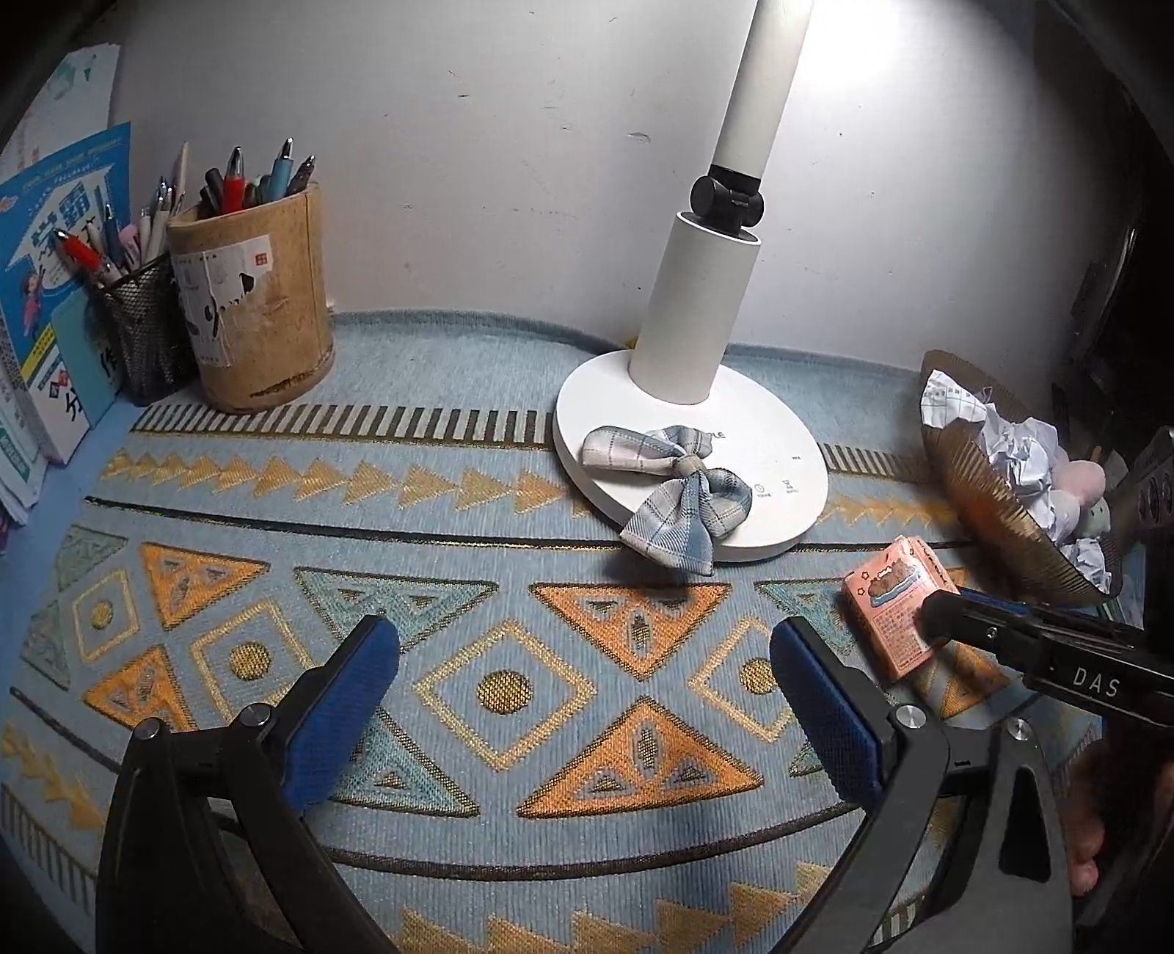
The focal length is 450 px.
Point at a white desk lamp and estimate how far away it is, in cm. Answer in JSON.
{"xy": [674, 379], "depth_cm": 23.7}
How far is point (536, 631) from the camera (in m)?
0.162
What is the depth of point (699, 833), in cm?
11.6
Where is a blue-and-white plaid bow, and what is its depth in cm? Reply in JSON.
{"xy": [695, 508], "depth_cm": 17.3}
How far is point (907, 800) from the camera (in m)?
0.043
